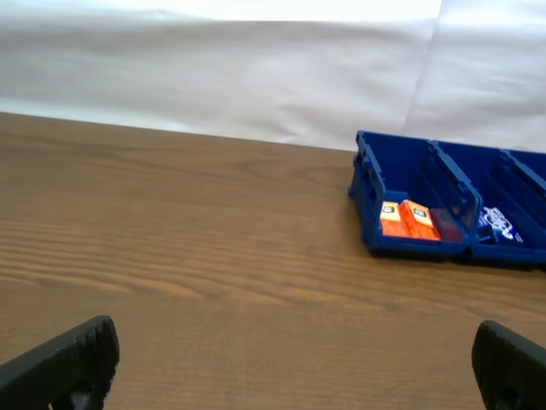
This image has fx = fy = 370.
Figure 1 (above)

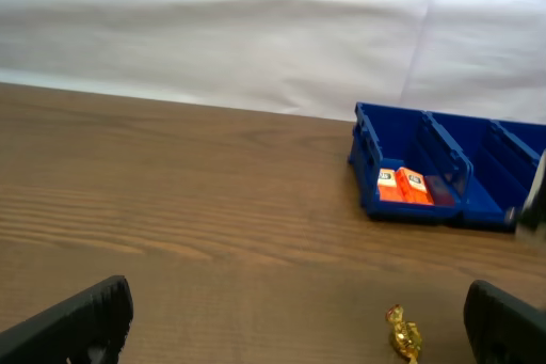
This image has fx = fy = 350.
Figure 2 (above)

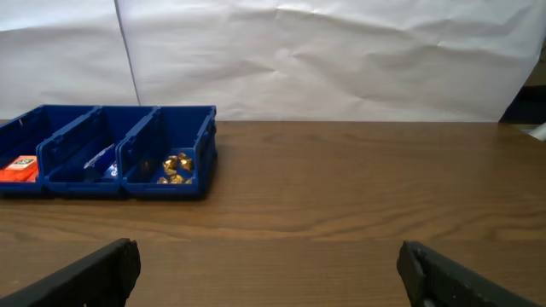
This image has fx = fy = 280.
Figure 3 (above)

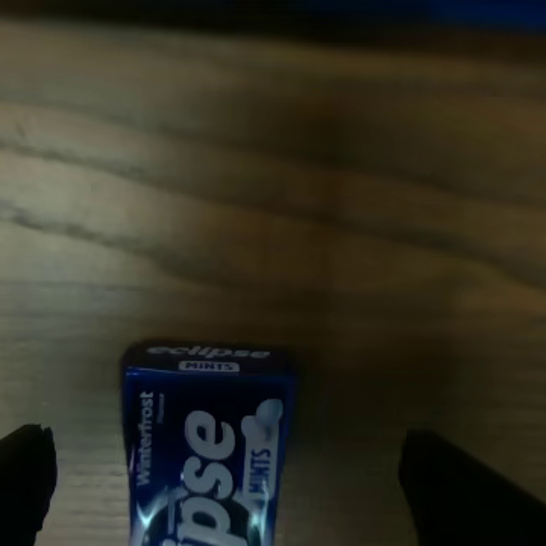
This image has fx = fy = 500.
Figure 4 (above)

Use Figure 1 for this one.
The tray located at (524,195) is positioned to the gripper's right.
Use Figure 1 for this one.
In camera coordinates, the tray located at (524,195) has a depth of 0.43 meters.
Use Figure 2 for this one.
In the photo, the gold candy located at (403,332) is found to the right of the gripper.
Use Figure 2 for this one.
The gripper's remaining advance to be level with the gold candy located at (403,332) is 0.12 meters.
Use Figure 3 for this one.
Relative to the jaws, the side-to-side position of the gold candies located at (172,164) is 0.16 meters to the left.
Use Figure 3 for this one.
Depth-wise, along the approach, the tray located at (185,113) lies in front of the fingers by 0.33 meters.
